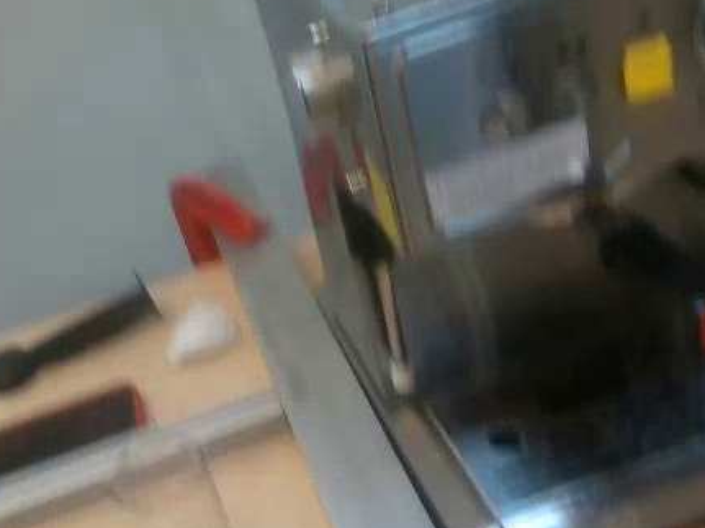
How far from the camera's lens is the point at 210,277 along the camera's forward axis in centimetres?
88.0

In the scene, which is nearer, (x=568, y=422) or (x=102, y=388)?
(x=568, y=422)

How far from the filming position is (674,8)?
1.311 ft

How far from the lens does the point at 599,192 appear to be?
16.93 inches

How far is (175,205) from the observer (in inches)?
34.96

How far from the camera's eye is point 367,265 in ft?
1.763

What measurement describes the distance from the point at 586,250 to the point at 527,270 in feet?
0.121

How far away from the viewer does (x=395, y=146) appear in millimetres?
391

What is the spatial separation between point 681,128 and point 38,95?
642mm

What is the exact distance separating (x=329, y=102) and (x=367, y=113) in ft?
0.169

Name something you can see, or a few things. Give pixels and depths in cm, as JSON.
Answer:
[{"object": "blank yellow sticker", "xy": [646, 67], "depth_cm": 40.4}, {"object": "espresso machine", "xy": [537, 169], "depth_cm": 41.4}]

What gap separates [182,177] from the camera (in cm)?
95.6

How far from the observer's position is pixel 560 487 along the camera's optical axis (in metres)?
0.513

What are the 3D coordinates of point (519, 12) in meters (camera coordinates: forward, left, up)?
(0.381, -0.061, 0.093)

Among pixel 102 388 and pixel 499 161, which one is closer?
pixel 499 161

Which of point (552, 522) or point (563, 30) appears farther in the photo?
point (552, 522)

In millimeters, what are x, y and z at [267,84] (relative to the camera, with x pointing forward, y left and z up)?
(947, 80, 169)

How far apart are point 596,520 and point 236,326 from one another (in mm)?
380
